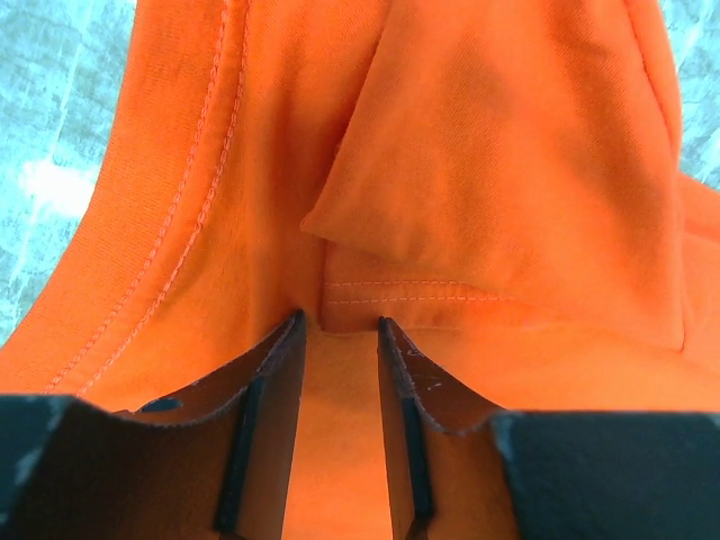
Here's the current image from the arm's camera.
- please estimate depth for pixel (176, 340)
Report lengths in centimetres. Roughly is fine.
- about 14 centimetres
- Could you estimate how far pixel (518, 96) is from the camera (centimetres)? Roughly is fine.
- about 13 centimetres
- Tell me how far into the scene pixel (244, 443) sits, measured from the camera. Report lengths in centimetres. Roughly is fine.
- about 7 centimetres
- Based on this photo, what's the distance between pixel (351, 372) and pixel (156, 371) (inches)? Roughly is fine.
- about 3 inches
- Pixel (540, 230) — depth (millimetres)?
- about 143 millimetres
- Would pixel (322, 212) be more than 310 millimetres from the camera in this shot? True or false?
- false
